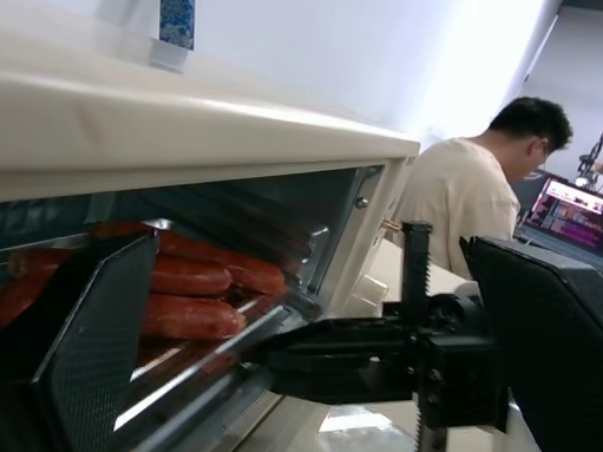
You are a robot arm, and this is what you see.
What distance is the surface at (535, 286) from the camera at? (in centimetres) Approximately 8.0 cm
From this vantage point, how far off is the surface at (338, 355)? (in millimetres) Approximately 205 mm
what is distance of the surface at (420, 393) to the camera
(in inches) Approximately 7.6 in
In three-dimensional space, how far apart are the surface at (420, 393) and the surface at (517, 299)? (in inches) Approximately 4.8 in
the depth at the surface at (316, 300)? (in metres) Approximately 0.324 m
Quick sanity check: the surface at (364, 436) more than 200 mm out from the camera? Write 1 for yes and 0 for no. 1
